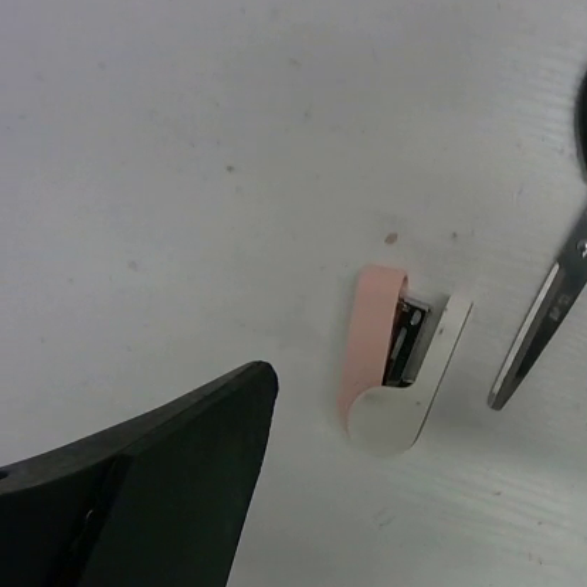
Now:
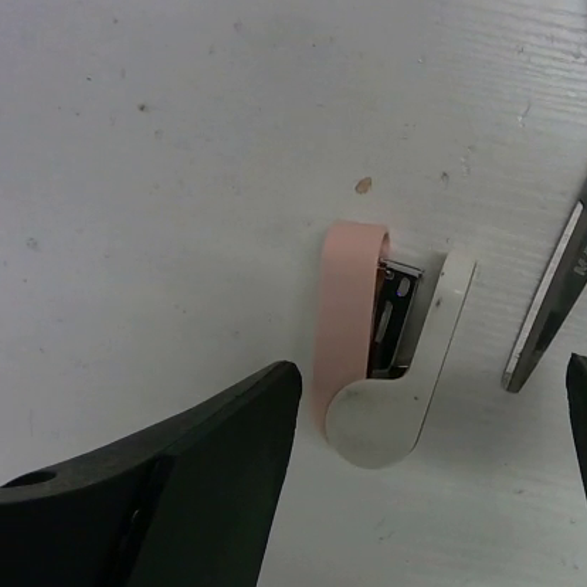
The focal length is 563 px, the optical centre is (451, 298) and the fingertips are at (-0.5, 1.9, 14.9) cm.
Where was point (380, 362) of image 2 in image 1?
[393, 374]
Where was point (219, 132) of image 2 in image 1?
[285, 191]
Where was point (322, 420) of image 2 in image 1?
[345, 416]
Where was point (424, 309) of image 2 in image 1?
[430, 336]
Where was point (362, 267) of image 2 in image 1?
[385, 300]
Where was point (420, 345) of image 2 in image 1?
[424, 363]
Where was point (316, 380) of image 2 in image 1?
[343, 385]
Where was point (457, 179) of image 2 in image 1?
[463, 239]
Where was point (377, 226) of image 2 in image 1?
[399, 270]
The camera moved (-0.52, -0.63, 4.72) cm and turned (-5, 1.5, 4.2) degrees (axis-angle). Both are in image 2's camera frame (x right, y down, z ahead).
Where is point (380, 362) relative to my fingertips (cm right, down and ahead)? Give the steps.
Match in image 1: (393, 374)
Lens distortion: small
With the camera's turn undone = (393, 374) rotated by (5, -1.5, -4.2) degrees = (383, 329)
Disparity in y = 329 - 362 = -33 px
Pixels from centre = 329 - 298 = 31 px
Depth = (focal length * move down - pixels from centre * move ahead) / disparity = (563 * (-0.63) - 31 * 4.72) / (-33) = (-354.69 - 146.32) / (-33) = -501.01 / (-33) = 15.2 cm
Right of the camera = (x - centre x) * depth / focal length = (380 - 451) * 15.2 / 563 = -1.9 cm
Down from the camera = (y - centre y) * depth / focal length = (362 - 298) * 15.2 / 563 = 1.7 cm
Offset = (right, down, depth) - fingertips = (-1.9, 1.7, 15.2) - (-0.5, 1.9, 14.9) = (-1.4, -0.2, 0.3) cm
Would closing now pinch that exact spot? yes
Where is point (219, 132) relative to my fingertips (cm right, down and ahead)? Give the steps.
Match in image 1: (285, 191)
Lens distortion: small
With the camera's turn undone = (285, 191) rotated by (5, -1.5, -4.2) degrees = (256, 151)
Disparity in x = 256 - 219 = 37 px
Pixels from centre = 256 - 451 = -195 px
Depth = (focal length * move right - pixels from centre * move ahead) / disparity = (563 * (-0.52) - (-195) * 4.72) / 37 = (-292.76 - (-920.4)) / 37 = 627.64 / 37 = 17.0 cm
Right of the camera = (x - centre x) * depth / focal length = (219 - 451) * 17.0 / 563 = -7.0 cm
Down from the camera = (y - centre y) * depth / focal length = (132 - 298) * 17.0 / 563 = -5.0 cm
Offset = (right, down, depth) - fingertips = (-7.0, -5.0, 17.0) - (-0.5, 1.9, 14.9) = (-6.5, -6.9, 2.1) cm
Would closing now pinch that exact spot? no
